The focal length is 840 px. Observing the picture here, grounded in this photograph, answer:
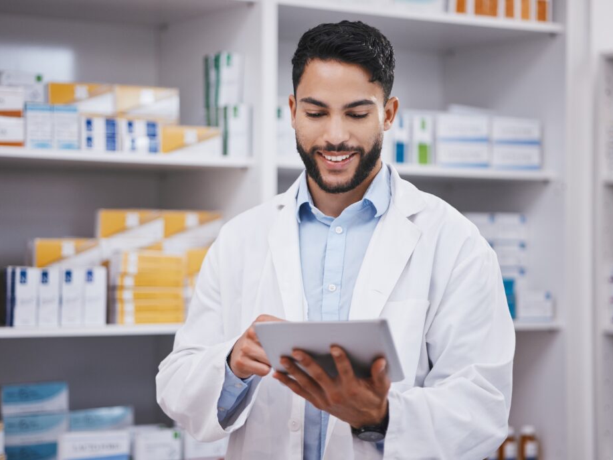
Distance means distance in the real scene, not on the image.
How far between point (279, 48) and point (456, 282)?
6.15 feet

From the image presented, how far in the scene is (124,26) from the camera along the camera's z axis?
3153 mm

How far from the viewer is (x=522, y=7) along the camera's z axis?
3.15 m

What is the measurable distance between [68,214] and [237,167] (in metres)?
0.70

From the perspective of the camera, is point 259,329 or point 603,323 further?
point 603,323

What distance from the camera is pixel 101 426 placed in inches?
107

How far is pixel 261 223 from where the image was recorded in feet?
6.08

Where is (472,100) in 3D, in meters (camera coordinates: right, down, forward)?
(0.70, -0.54, 3.55)

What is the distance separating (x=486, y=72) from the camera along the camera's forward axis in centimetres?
349

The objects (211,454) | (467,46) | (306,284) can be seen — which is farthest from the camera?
(467,46)

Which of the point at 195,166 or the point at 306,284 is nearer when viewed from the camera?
the point at 306,284

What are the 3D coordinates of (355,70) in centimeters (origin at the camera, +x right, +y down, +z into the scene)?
(9, -31, 163)

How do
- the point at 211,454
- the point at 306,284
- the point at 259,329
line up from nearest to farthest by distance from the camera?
the point at 259,329, the point at 306,284, the point at 211,454

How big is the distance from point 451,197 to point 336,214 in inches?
77.2

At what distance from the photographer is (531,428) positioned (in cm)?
314

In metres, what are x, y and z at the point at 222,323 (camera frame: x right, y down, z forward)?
(-0.18, 0.20, 1.81)

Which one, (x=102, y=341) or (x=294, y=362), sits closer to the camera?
(x=294, y=362)

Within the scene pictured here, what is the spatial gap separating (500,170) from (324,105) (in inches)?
65.6

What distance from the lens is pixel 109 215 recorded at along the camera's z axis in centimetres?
270

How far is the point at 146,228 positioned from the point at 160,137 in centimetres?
30

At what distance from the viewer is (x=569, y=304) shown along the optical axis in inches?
122

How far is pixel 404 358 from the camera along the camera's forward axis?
162 cm

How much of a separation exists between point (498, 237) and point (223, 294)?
1671 mm
